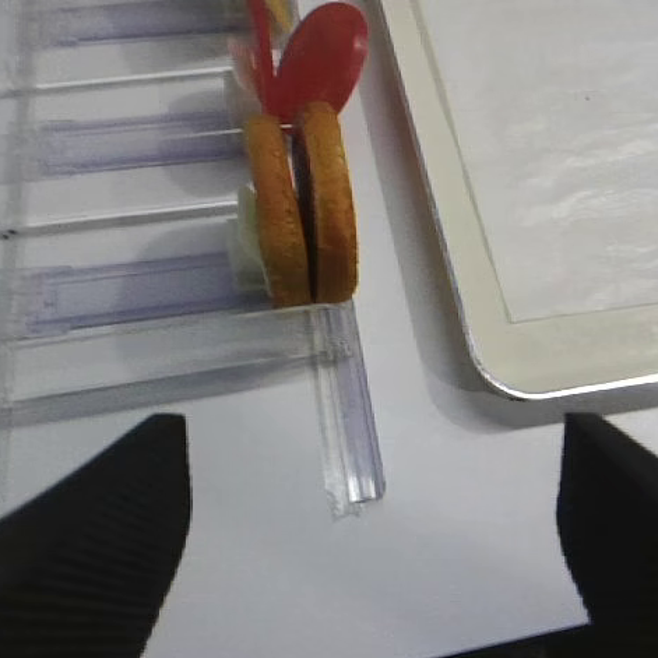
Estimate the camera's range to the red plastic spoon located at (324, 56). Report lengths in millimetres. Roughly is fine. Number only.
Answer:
377
